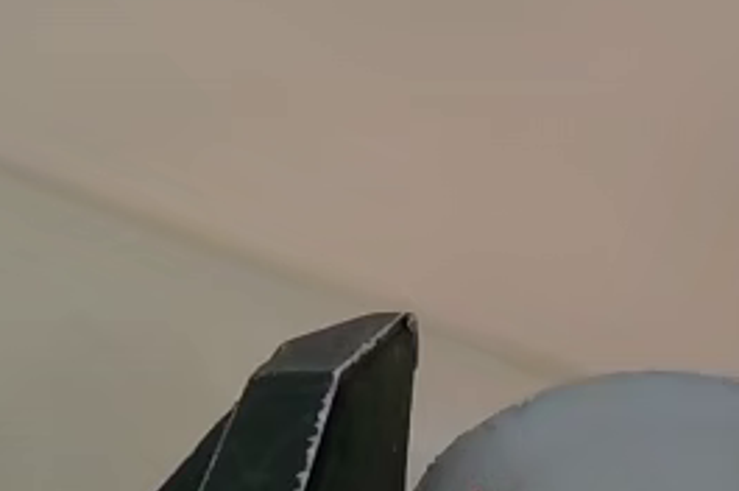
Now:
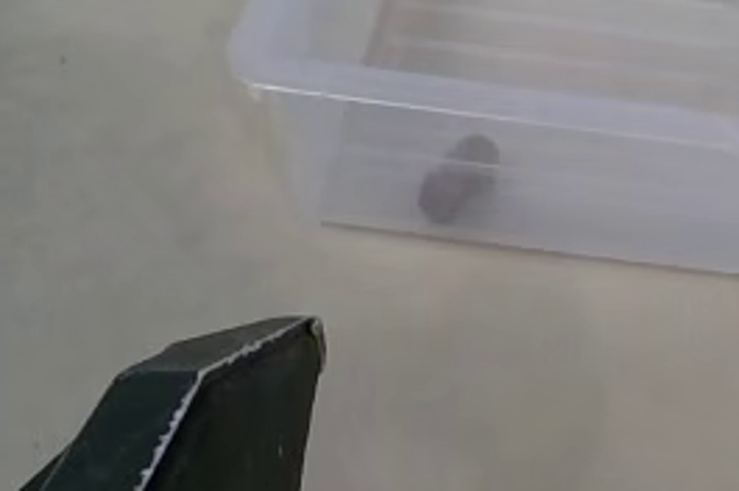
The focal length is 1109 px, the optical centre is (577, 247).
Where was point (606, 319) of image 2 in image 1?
out of view
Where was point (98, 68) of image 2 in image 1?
out of view
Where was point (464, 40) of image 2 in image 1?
out of view
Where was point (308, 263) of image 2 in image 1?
out of view
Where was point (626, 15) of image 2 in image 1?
out of view
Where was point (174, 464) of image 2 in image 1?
on the gripper
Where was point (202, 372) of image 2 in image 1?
on the gripper
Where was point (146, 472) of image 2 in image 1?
on the gripper
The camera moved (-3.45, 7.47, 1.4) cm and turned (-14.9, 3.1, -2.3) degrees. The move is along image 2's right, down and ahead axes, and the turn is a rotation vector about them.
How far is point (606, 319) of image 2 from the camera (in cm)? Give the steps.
Same point in image 1: out of view, so can't triangulate
Depth ≈ 21.2 cm
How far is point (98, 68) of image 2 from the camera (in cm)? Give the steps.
Same point in image 1: out of view, so can't triangulate
Depth ≈ 23.9 cm
